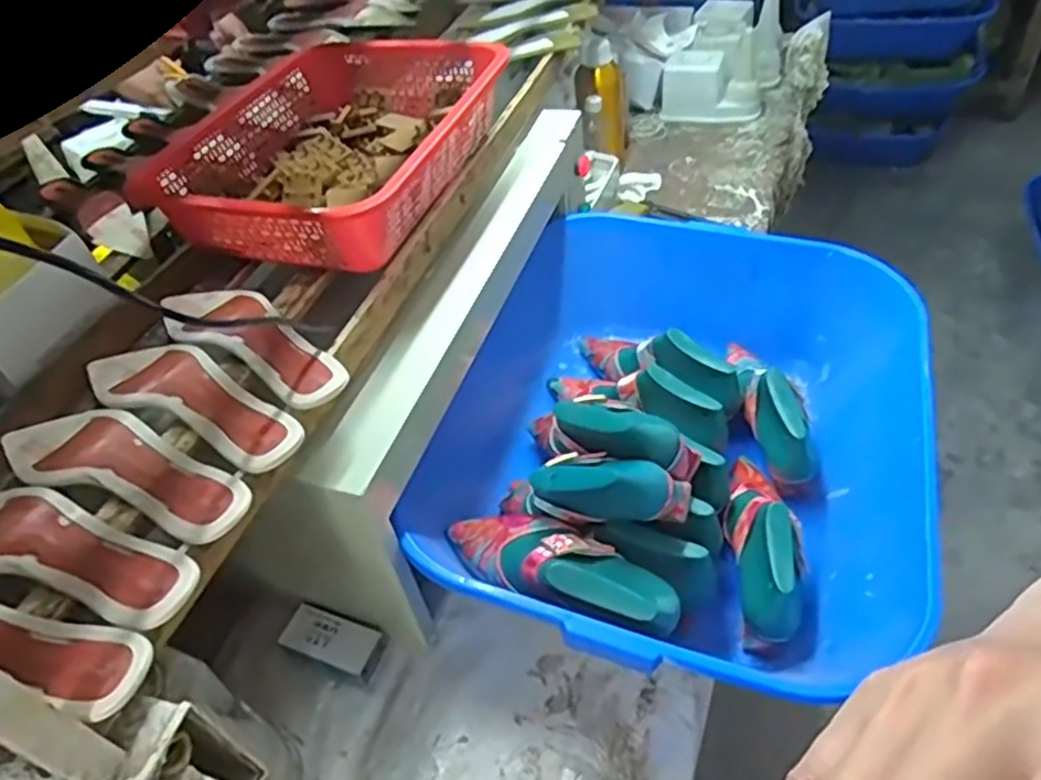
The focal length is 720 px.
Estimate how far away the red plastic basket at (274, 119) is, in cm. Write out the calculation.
Opposite edges: (126, 195), (509, 54)
Physical span: about 44.5 cm
Apparent span = sqrt((509 - 126)^2 + (195 - 54)^2) = 408 px
Distance from the camera = focal length * physical span / apparent span = 720 * 44.5 / 408 = 78.5 cm
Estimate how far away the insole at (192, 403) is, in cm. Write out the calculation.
Opposite edges: (97, 359), (295, 452)
Physical span: about 17.7 cm
Apparent span = sqrt((295 - 97)^2 + (452 - 359)^2) = 219 px
Distance from the camera = focal length * physical span / apparent span = 720 * 17.7 / 219 = 58.2 cm
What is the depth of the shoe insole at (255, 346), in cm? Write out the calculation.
Opposite edges: (166, 297), (336, 396)
Physical span: about 17.2 cm
Apparent span = sqrt((336 - 166)^2 + (396 - 297)^2) = 197 px
Distance from the camera = focal length * physical span / apparent span = 720 * 17.2 / 197 = 62.9 cm
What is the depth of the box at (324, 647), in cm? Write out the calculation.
Opposite edges: (289, 620), (379, 660)
Physical span: about 10.6 cm
Apparent span = sqrt((379 - 289)^2 + (660 - 620)^2) = 98 px
Distance from the camera = focal length * physical span / apparent span = 720 * 10.6 / 98 = 77.9 cm
